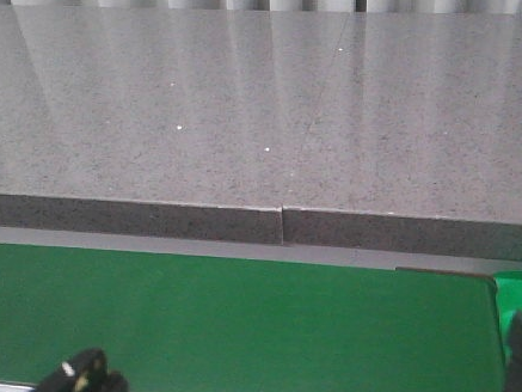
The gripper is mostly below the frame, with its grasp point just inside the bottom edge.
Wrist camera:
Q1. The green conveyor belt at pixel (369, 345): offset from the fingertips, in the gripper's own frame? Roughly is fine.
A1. Go 2 in to the right, 6 in down and 10 in forward.

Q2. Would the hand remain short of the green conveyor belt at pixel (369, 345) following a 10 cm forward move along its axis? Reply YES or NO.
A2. YES.

